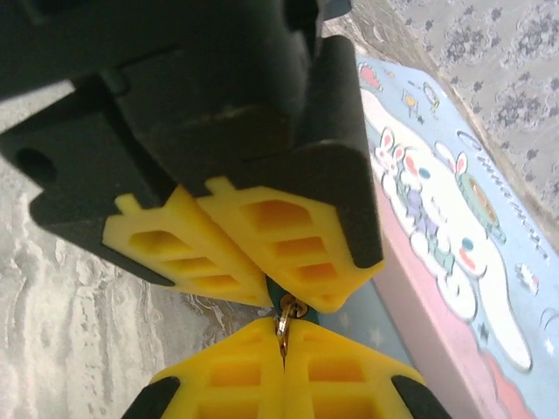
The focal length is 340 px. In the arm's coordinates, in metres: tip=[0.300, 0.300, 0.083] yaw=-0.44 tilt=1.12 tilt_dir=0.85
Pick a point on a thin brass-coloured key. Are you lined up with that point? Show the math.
Thin brass-coloured key: pixel (282, 332)
Spot straight below the gripper: (284, 338)
Gap right in the image ≈ -0.006 m
Gap up in the image ≈ -0.002 m
Image right, in the arm's axes = (cos(yaw), sin(yaw)) = (cos(-0.44), sin(-0.44)) = (0.905, -0.426)
Image up, in the arm's axes = (-sin(yaw), cos(yaw)) = (0.426, 0.905)
Move = gap right × image right + gap up × image up = -0.006 × (0.905, -0.426) + (-0.002) × (0.426, 0.905) = (-0.006, 0.001) m
Target = tip + move = (0.300, 0.300) + (-0.006, 0.001) = (0.294, 0.301) m
Distance to move = √((-0.006)² + 0.001²) = 0.006 m
Lined up (within 0.02 m)? 0.006 < 0.02, so yes
